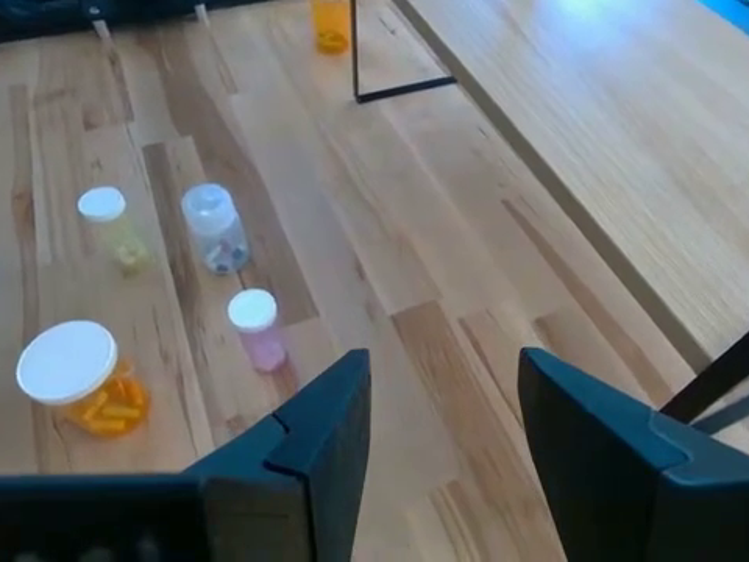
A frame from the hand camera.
### In a frame centered on the white-capped bottle seen at (219, 241) with image x pointing right, is the x coordinate of the wide white cap seen at (67, 361) positive or negative?
A: positive B: negative
B

### To grab the wide white cap seen at (67, 361) from the side while staying clear of the white-capped bottle seen at (219, 241), approach from its right or left side, camera's view?
A: left B: right
A

### After the wrist spins the camera 180 degrees about its viewing axis, where does the small pink bottle seen at (250, 305) appear, right or left?
A: right B: left
A

